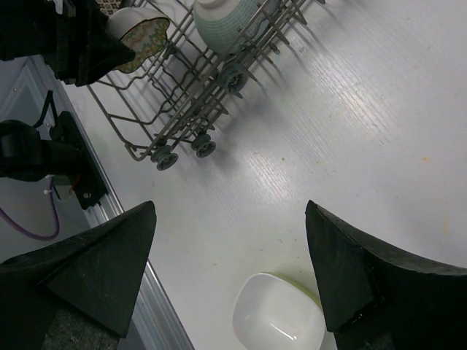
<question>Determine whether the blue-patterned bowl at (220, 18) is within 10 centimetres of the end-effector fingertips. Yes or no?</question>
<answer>no</answer>
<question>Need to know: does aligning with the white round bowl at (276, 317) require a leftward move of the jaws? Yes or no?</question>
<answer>no</answer>
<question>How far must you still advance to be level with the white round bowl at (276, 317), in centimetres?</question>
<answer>1.0</answer>
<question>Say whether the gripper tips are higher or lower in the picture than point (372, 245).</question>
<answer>higher</answer>
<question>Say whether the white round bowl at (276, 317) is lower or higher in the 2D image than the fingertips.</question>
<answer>lower</answer>
